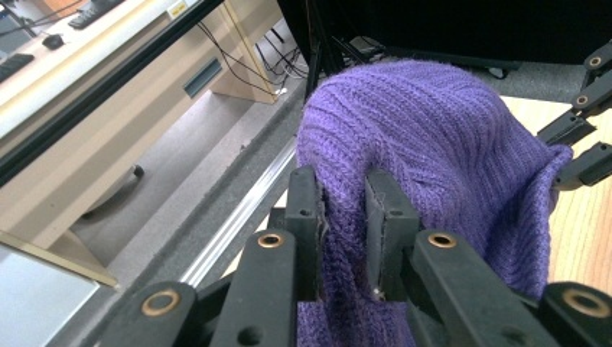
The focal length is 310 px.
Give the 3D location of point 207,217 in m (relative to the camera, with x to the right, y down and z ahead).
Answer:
(-0.419, 0.185, 1.322)

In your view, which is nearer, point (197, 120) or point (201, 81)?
point (201, 81)

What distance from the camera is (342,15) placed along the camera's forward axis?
149.6 cm

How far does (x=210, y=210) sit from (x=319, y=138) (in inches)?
51.62

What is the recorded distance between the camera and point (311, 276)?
0.080 m

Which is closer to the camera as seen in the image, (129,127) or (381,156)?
(381,156)

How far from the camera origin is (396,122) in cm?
11.5

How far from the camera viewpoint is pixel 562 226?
345 millimetres

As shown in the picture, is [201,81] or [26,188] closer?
[26,188]

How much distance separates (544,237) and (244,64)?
150.5 cm

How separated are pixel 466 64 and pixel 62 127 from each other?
1403mm

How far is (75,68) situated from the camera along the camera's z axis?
3.141 feet

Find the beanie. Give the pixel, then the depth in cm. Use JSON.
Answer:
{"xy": [435, 138], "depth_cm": 12.4}

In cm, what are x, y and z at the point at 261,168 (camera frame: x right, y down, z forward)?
(-19.7, -2.4, 139.1)

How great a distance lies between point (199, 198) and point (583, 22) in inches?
59.64

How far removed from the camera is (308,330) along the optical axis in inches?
3.71

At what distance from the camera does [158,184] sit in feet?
5.114

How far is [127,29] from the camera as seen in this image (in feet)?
3.384
